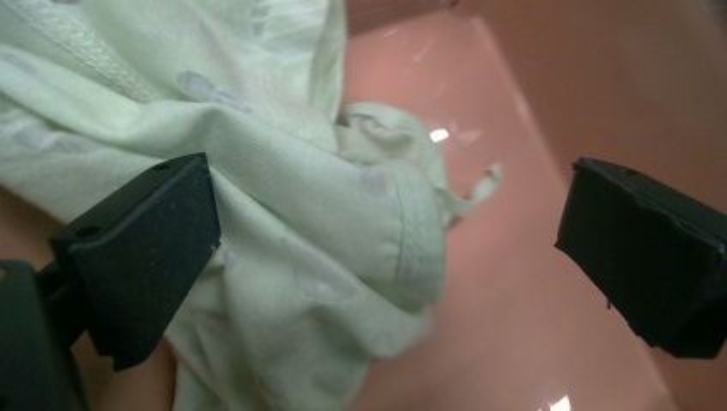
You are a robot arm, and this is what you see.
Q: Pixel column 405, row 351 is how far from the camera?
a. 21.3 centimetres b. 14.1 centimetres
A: b
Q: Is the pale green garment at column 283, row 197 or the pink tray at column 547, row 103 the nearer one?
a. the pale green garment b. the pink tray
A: a
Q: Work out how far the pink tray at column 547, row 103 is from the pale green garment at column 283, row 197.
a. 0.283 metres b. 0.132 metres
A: b
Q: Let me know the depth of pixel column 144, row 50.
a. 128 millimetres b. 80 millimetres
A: b
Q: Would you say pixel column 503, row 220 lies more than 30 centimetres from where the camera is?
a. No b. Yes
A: a
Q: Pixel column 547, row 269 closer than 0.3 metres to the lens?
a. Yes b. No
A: a
